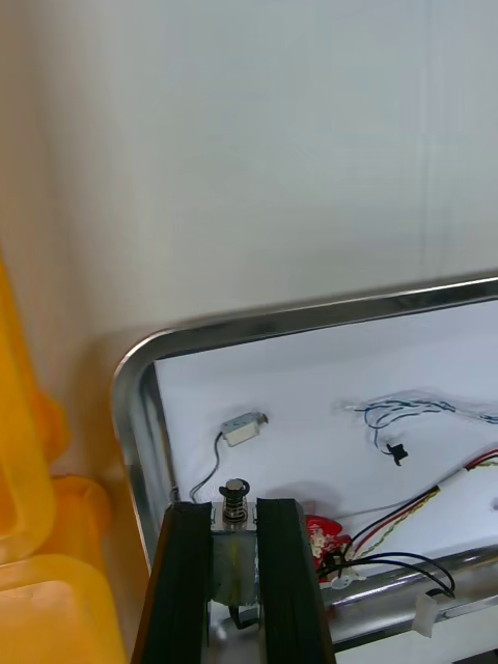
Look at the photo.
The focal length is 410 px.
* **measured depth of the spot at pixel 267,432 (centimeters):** 25.6
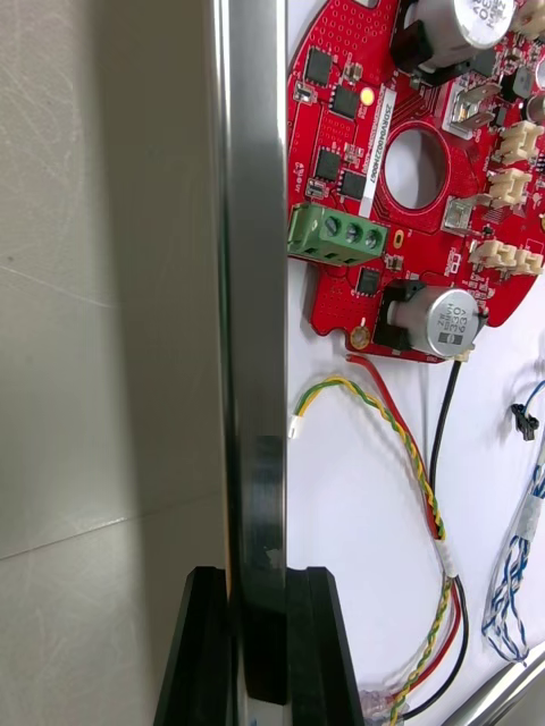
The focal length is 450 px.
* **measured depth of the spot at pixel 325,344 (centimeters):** 12.5
